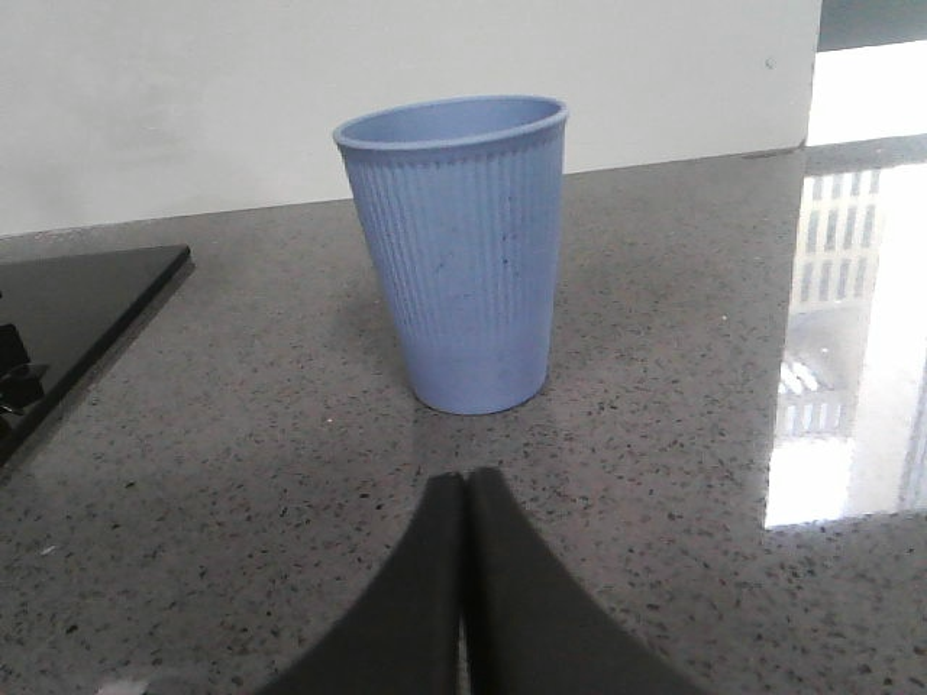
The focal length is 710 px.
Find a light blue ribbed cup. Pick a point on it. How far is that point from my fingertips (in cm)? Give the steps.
Where the fingertips would meet: pixel (477, 526), depth ≈ 11.7 cm
Light blue ribbed cup: pixel (455, 177), depth ≈ 22.0 cm
Forward = object depth - fingertip depth = 22.0 - 11.7 = 10.3 cm
Right of the fingertips ≈ -0.4 cm
Down from the fingertips ≈ -7.9 cm
Straight-line distance = sqrt(forward^2 + right^2 + down^2) = sqrt(10.3^2 + (-0.4)^2 + (-7.9)^2) = 13.0 cm
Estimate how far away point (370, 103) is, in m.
0.544
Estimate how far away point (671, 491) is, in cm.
22.6
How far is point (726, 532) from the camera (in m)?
0.208
